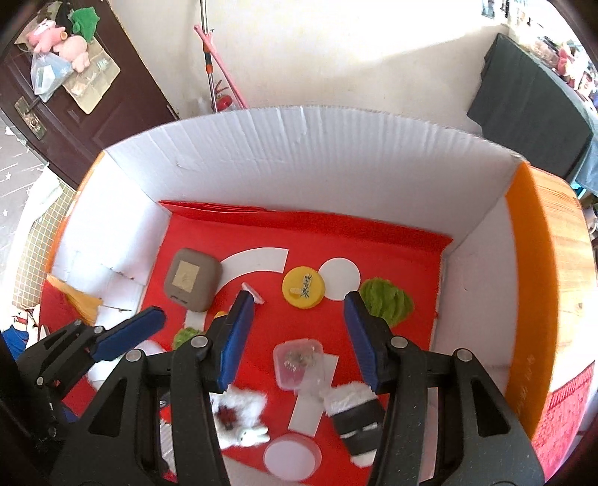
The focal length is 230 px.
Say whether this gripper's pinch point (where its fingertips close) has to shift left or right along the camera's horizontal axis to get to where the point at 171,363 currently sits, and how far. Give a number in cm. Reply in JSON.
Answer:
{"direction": "left", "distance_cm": 4.4}

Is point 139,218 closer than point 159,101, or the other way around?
point 139,218

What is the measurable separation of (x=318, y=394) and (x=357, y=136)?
158 mm

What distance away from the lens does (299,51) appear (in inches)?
32.75

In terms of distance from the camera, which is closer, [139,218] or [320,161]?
[320,161]

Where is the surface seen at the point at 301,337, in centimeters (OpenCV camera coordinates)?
(0.4, 7.4, 16.3)

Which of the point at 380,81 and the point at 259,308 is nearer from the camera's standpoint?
the point at 259,308

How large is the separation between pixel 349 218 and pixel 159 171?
159 mm

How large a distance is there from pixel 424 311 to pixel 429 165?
0.107m

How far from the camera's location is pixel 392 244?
0.174m

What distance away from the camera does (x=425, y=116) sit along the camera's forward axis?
39.84 inches

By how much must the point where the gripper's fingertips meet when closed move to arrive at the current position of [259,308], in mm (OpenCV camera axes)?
(-32, 19, 51)

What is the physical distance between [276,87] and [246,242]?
1195mm

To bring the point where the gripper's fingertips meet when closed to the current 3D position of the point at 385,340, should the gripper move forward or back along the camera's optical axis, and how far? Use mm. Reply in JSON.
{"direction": "back", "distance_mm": 50}

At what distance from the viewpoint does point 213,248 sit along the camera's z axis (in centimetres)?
20.8

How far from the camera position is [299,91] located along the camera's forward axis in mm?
1065

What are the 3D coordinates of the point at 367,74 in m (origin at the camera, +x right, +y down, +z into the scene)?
(0.342, -0.805, 0.882)

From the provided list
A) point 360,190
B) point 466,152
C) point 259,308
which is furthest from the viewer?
point 259,308

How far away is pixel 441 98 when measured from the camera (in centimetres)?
86.1

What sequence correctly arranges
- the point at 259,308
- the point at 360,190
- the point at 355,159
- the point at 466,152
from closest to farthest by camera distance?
the point at 466,152
the point at 355,159
the point at 360,190
the point at 259,308

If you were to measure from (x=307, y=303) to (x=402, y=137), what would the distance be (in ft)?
0.415

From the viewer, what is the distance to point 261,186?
162 mm

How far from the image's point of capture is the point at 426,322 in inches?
5.70

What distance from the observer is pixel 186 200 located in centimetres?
19.8

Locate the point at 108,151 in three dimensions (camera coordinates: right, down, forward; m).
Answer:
(-0.173, -0.080, 0.148)

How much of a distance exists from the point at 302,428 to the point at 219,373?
0.122 metres

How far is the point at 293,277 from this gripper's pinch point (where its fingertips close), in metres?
0.047
